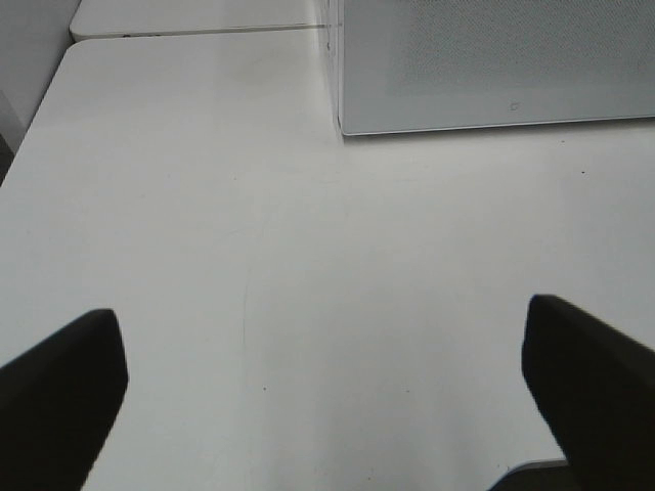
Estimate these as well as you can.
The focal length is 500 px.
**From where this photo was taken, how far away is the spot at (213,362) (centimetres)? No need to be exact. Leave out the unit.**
38

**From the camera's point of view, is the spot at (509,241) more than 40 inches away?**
No

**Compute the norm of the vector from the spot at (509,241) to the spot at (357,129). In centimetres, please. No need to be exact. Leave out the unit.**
19

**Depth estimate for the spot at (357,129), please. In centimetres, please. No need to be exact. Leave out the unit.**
52

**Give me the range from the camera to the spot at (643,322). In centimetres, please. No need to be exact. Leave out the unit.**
39

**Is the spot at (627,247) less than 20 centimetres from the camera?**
No

